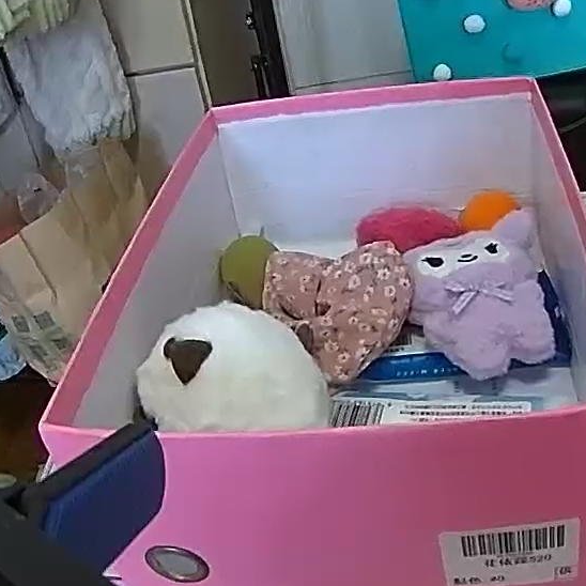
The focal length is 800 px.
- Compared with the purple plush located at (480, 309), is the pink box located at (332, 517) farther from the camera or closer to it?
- closer
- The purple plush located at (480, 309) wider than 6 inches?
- nope
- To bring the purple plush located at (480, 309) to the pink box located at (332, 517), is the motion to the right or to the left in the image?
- left
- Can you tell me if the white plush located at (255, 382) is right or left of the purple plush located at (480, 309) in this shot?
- left
